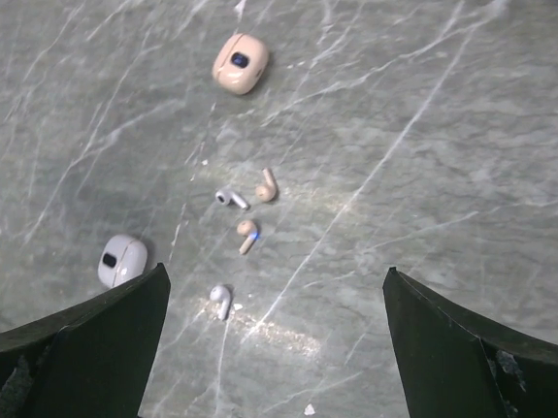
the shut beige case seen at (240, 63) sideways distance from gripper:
left by 1.6 inches
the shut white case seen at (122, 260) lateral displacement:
left by 6.1 inches
